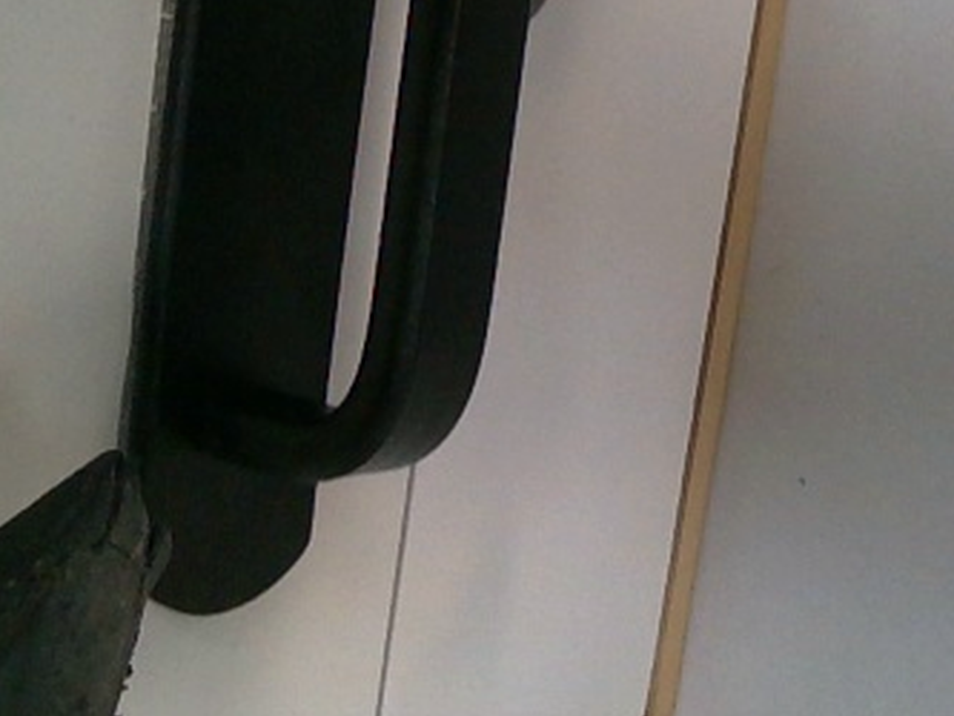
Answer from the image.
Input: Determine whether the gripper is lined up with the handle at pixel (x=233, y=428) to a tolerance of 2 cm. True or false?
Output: false
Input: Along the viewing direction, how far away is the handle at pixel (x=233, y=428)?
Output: 13.0 cm
